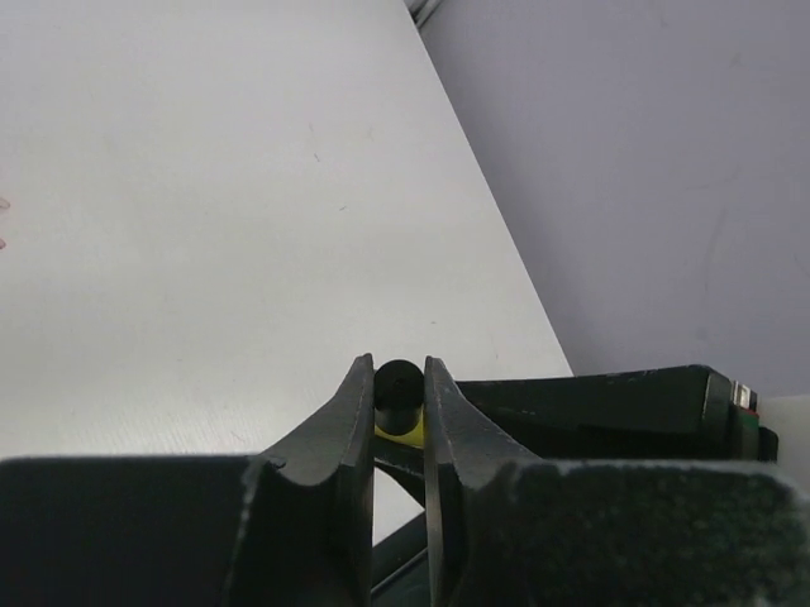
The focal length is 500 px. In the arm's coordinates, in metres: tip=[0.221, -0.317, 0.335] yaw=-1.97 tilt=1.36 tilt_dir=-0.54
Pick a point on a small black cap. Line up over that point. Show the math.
Small black cap: pixel (399, 386)
Going straight down, the gripper lands at: (179, 473)
Error right in the image ≈ -0.005 m (measured in the arm's xy plane; from this camera angle, the point appears right of the landing spot)
Error up in the image ≈ -0.009 m (measured in the arm's xy plane; from this camera angle, the point appears above the landing spot)
Image right, in the arm's axes = (cos(yaw), sin(yaw)) = (cos(-1.97), sin(-1.97)) = (-0.389, -0.921)
Image up, in the arm's axes = (-sin(yaw), cos(yaw)) = (0.921, -0.389)
Move = error right × image right + error up × image up = -0.005 × (-0.389, -0.921) + (-0.009) × (0.921, -0.389) = (-0.006, 0.008) m
Goal = tip + move = (0.221, -0.317) + (-0.006, 0.008) = (0.215, -0.309) m
Distance to move = √((-0.006)² + 0.008²) = 0.010 m
Lined up before moving (within 0.02 m)? 0.010 < 0.02, so yes
